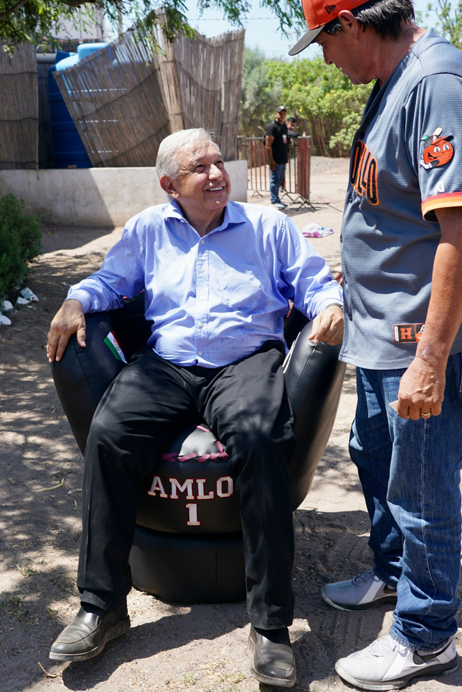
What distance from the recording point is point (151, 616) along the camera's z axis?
252cm

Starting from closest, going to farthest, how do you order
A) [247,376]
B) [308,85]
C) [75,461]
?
[247,376] < [75,461] < [308,85]

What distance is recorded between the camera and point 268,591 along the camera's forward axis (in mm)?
2172

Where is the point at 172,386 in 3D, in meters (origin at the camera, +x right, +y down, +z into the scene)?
(-0.21, 0.15, 2.54)

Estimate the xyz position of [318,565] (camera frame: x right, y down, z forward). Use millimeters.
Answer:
(350, 874, 2815)

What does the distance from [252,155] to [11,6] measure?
11.6 metres

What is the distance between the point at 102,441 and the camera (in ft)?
7.53

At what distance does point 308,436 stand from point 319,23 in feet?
4.29

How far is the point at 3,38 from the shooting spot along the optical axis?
23.7 ft

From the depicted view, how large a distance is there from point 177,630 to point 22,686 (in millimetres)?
524

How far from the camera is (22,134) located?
35.8ft

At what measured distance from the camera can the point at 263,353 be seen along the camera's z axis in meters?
2.62

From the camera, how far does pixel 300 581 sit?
272 cm

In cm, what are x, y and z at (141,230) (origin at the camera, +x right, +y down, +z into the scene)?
(-37, -48, 285)

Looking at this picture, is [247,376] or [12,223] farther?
[12,223]

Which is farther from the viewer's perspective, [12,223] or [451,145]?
[12,223]

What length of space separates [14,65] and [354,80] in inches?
390

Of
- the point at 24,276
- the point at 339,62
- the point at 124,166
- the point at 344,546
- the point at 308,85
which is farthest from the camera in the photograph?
the point at 308,85

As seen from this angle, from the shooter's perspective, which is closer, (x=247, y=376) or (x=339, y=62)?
(x=339, y=62)

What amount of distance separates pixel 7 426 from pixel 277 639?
99.8 inches

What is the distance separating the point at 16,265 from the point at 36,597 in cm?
402

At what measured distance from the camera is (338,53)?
1.93m

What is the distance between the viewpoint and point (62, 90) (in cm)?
1037
